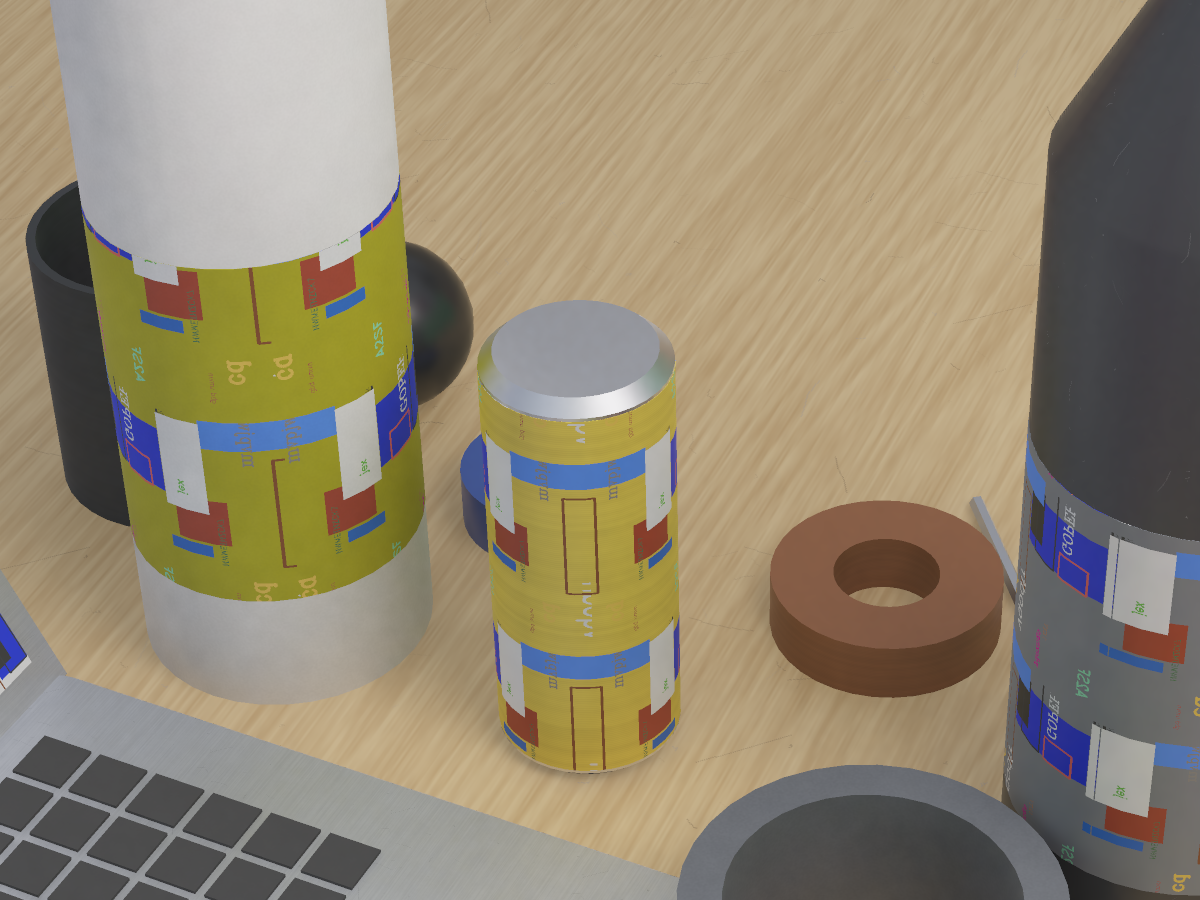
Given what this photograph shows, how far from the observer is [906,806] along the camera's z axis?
794 millimetres

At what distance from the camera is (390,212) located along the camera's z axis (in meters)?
0.832

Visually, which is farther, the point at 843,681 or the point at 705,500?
the point at 705,500

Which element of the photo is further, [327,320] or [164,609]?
[164,609]

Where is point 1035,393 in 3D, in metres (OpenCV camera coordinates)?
(0.104, -0.014, 0.728)

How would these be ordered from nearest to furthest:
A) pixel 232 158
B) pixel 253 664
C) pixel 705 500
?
1. pixel 232 158
2. pixel 253 664
3. pixel 705 500

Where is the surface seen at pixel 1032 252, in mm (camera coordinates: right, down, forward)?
(154, -70, 1081)

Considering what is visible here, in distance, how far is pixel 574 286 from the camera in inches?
42.19

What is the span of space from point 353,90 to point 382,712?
0.199 m

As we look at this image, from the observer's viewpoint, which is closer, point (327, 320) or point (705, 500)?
point (327, 320)

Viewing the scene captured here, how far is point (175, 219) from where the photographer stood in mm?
799

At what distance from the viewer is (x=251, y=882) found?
32.43 inches

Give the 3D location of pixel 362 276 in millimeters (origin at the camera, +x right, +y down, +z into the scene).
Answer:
(-65, -47, 828)

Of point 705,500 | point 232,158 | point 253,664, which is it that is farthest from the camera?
point 705,500

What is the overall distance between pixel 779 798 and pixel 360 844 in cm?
12.1

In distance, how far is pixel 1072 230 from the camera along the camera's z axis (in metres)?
0.683

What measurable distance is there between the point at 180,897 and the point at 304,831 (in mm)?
40

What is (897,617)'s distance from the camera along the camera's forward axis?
89.5cm

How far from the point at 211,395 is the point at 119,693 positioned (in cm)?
10.8

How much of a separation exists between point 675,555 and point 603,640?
3.1 cm

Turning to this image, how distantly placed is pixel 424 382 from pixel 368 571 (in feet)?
0.398

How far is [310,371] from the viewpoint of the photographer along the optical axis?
83.2 centimetres

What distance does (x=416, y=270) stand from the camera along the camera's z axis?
0.986 m
